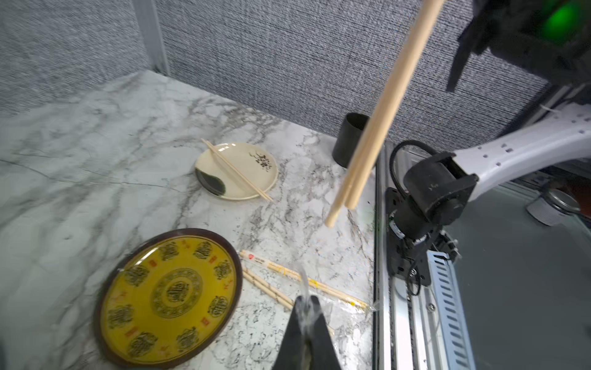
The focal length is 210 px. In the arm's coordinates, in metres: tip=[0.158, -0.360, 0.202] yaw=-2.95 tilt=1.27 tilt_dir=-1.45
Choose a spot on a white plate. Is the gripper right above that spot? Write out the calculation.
White plate: at (249, 157)
Spot straight below the gripper: (266, 368)
Gap right in the image: about -0.074 m
Gap up in the image: about 0.318 m
Image right, in the arm's axes = (cos(yaw), sin(yaw)) = (cos(-2.95), sin(-2.95)) = (-0.982, -0.190)
Image up, in the arm's axes = (-sin(yaw), cos(yaw)) = (0.190, -0.982)
Move = gap right * image right + gap up * image up = -0.074 * (-0.982, -0.190) + 0.318 * (0.190, -0.982) = (0.133, -0.298) m
New position = tip + move = (0.158, -0.360) + (0.133, -0.298) = (0.291, -0.658) m
Distance to move = sqrt(0.133^2 + (-0.298)^2) = 0.326 m
Lined up (within 0.02 m)? 0.326 >= 0.02, so no
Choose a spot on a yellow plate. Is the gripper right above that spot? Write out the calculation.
Yellow plate: at (171, 292)
Spot straight below the gripper: (266, 368)
Gap right in the image: about -0.121 m
Gap up in the image: about 0.063 m
Image right, in the arm's axes = (cos(yaw), sin(yaw)) = (cos(-2.95), sin(-2.95)) = (-0.982, -0.190)
Image up, in the arm's axes = (-sin(yaw), cos(yaw)) = (0.190, -0.982)
Move = gap right * image right + gap up * image up = -0.121 * (-0.982, -0.190) + 0.063 * (0.190, -0.982) = (0.131, -0.039) m
New position = tip + move = (0.158, -0.360) + (0.131, -0.039) = (0.289, -0.399) m
Distance to move = sqrt(0.131^2 + (-0.039)^2) = 0.137 m
Lined up (within 0.02 m)? 0.137 >= 0.02, so no
